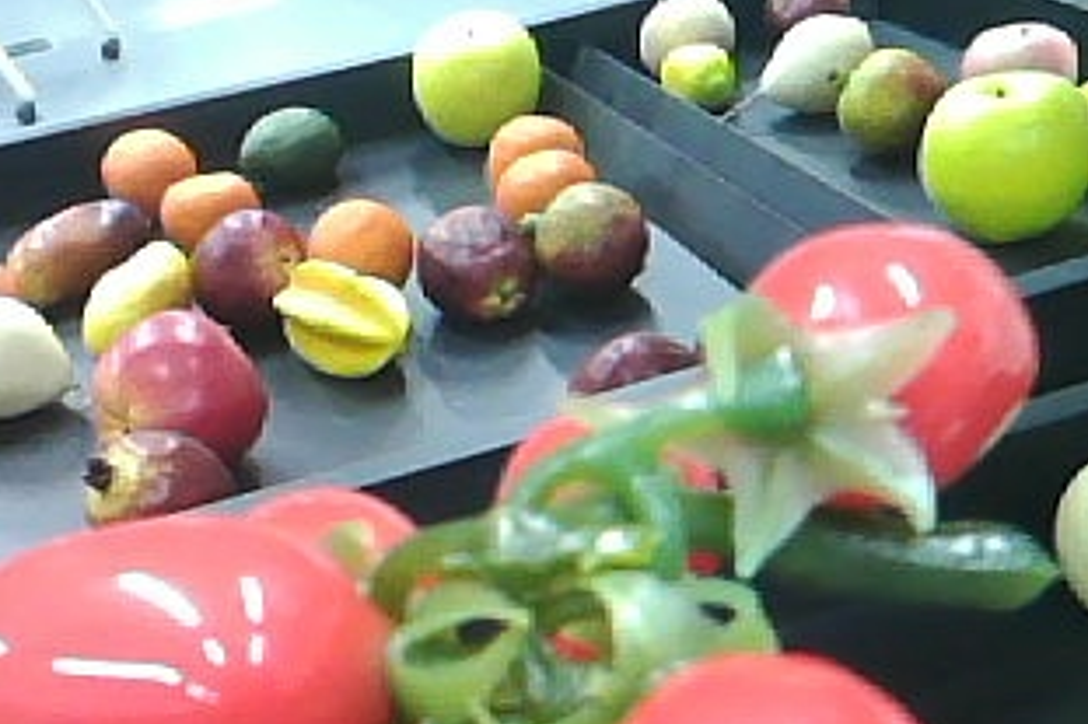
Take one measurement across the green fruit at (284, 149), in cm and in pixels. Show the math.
Real size ≈ 8.0 cm
Endpoints: (242, 137), (337, 164)
Size in pixels = sqrt((337 - 242)^2 + (164 - 137)^2) = 99 px
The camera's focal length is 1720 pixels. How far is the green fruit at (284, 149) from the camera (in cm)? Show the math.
Depth = focal length * real size / size in pixels = 1720 * 8.0 / 99 = 139.0 cm
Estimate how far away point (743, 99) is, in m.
1.474
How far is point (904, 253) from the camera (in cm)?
12.4
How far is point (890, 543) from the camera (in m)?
0.122
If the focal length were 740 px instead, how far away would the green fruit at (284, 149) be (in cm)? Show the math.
Depth = focal length * real size / size in pixels = 740 * 8.0 / 99 = 59.8 cm
